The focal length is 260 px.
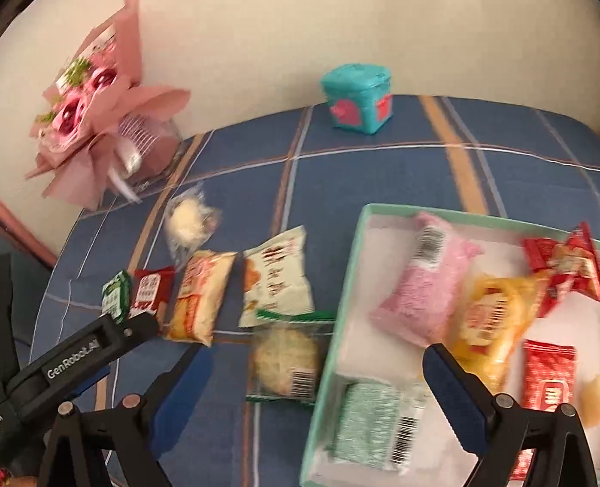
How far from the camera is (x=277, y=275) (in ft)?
0.757

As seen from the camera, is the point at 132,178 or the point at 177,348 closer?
the point at 177,348

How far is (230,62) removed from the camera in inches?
14.63

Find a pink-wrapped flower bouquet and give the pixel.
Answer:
(97,119)

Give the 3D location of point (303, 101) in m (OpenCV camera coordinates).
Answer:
(0.003, -0.259, 0.431)

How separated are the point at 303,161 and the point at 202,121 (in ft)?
0.953

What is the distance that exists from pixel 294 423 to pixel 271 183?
0.268 metres

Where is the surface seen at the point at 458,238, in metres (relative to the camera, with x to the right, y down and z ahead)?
(0.124, -0.007, 0.180)

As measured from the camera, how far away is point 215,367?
0.215 meters

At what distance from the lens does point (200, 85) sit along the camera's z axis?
1.340ft

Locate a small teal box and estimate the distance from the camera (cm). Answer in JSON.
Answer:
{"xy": [357, 99], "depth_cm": 29.8}

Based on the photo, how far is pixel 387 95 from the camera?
0.310m

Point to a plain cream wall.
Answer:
[273, 33]

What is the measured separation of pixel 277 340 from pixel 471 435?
15.3cm

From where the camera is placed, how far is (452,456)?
0.119m

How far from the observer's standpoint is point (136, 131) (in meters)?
0.319

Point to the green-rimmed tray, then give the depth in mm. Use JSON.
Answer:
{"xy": [351, 273], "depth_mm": 197}

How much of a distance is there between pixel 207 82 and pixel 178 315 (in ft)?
1.362

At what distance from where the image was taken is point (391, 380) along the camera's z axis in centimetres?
16.8

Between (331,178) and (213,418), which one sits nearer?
(213,418)

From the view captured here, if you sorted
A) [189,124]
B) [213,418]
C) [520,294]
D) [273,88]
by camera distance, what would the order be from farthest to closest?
[189,124] > [273,88] > [213,418] > [520,294]

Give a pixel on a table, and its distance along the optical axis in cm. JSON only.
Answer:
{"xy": [359, 166], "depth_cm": 30.1}
